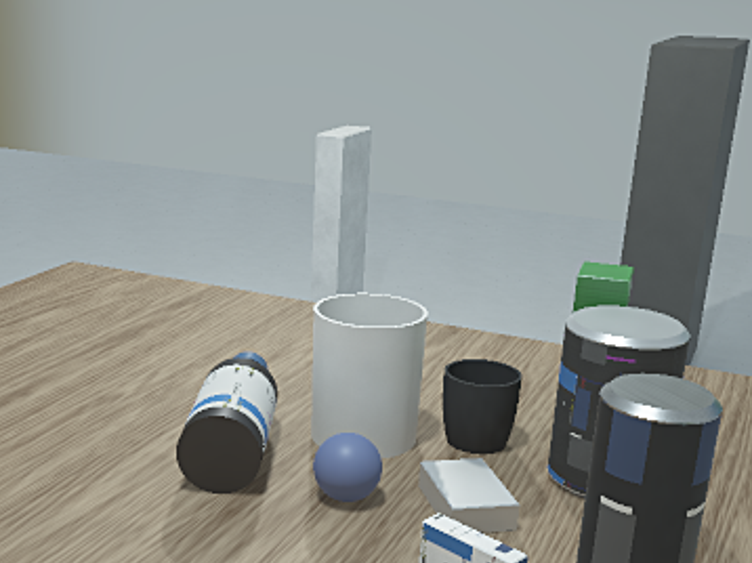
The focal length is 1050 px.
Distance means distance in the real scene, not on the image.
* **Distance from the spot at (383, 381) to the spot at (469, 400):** 6.2 centimetres
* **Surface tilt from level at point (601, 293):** 90°
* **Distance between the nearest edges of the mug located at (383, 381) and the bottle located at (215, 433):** 2.4 centimetres
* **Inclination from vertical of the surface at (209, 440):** 0°
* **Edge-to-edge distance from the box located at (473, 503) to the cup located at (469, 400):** 4.0 centimetres
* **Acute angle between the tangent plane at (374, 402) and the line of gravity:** 1°
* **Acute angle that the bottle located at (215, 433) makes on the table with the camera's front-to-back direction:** 0°
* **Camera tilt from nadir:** 74°
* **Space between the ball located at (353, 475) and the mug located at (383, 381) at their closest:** 3.7 centimetres
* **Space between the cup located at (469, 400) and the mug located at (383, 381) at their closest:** 1.5 centimetres
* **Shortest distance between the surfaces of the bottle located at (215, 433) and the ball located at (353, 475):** 3.2 centimetres
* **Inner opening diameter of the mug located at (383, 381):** 7.2 centimetres
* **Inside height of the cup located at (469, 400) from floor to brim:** 5.0 centimetres
